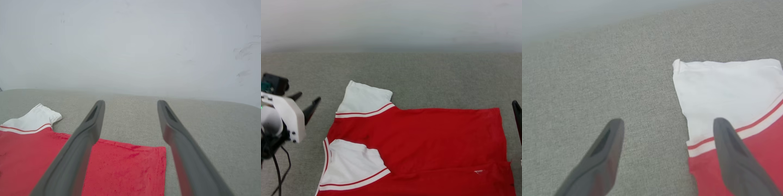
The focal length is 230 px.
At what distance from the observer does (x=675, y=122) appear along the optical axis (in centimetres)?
26.4

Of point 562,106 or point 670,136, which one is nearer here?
point 670,136

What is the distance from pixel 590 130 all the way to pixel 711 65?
176mm

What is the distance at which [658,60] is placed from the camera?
1.069 feet

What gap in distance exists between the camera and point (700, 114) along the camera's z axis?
0.264m

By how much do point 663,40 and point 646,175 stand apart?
21.0cm

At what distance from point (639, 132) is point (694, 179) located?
8.1 centimetres

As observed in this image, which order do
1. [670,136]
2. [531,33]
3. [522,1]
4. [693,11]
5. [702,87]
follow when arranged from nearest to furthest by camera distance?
1. [670,136]
2. [702,87]
3. [693,11]
4. [522,1]
5. [531,33]

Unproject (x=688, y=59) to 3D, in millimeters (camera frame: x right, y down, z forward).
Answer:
(52, -54, 319)

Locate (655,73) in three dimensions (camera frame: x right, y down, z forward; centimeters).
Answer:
(0.5, -3.3, 31.1)

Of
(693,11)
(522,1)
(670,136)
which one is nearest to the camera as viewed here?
(670,136)

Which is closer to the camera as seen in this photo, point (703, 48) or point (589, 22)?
point (703, 48)

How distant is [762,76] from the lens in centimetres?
27.9

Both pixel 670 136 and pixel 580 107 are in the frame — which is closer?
pixel 670 136

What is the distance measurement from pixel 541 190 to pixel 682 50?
248 mm

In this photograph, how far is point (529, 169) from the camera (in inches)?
10.03

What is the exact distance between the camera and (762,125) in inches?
9.68

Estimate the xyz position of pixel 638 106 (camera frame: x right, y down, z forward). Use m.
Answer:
(-0.017, 0.010, 0.284)

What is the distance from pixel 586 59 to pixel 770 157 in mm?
280

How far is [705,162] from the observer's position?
22.9 cm

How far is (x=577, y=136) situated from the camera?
0.269 m

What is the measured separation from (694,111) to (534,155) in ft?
0.620

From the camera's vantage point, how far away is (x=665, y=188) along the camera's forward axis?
0.738 ft
